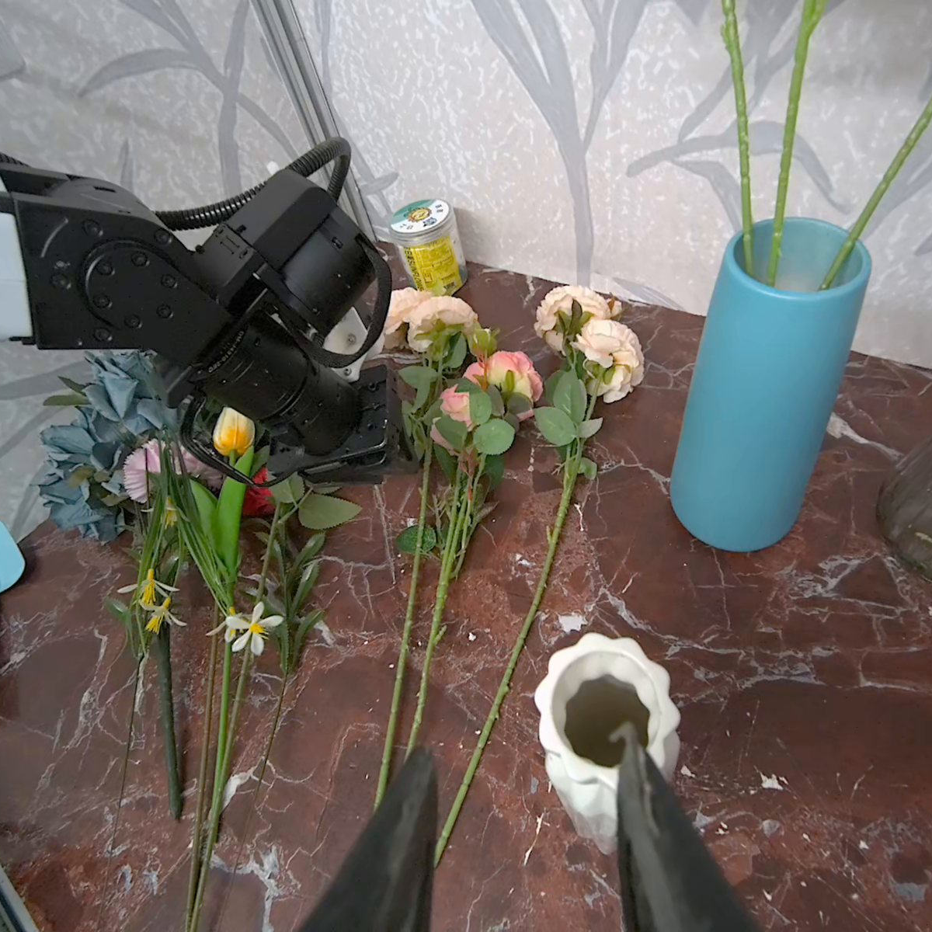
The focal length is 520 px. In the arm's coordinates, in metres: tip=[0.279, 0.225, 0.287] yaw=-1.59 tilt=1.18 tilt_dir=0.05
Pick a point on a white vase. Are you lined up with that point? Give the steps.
White vase: at (575, 787)
Spot straight below the gripper: (604, 897)
Offset right in the picture ~ -0.002 m
Offset up in the picture ~ 0.022 m
Picture right, in the arm's axes = (cos(yaw), sin(yaw)) = (cos(-1.59), sin(-1.59)) = (-0.019, -1.000)
Picture up, in the arm's axes = (-sin(yaw), cos(yaw)) = (1.000, -0.019)
Move = offset right * picture right + offset up * picture up = -0.002 * (-0.019, -1.000) + 0.022 * (1.000, -0.019) = (0.022, 0.002) m
New position = tip + move = (0.279, 0.225) + (0.022, 0.002) = (0.301, 0.227) m
Distance to move = sqrt(0.022**2 + 0.002**2) = 0.022 m
Lined up (within 0.02 m)? 0.022 >= 0.02, so no
